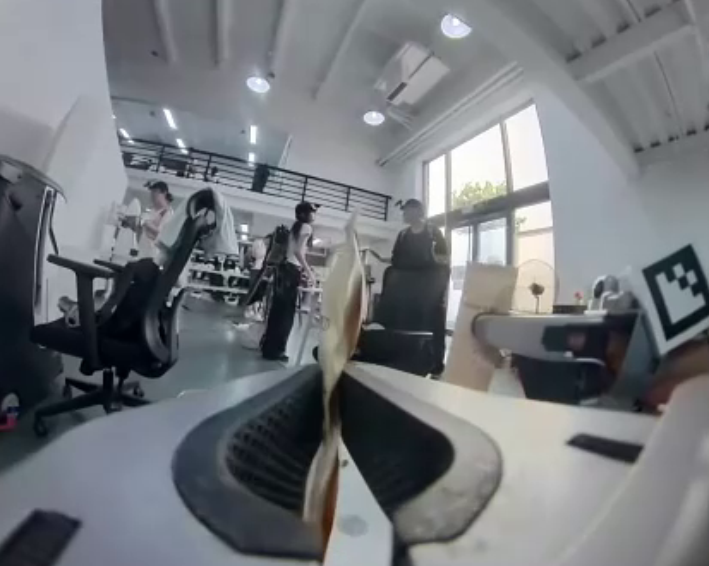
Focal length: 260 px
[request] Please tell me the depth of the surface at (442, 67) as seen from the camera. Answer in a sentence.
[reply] The image puts the surface at (442, 67) at a depth of 12.1 ft.
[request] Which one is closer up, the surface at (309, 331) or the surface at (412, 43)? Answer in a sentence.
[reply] Of the surface at (412, 43) and the surface at (309, 331), the one nearer the lens is the surface at (309, 331).
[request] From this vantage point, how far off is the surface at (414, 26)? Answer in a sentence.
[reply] By my estimate, the surface at (414, 26) is 11.1 ft from the camera.
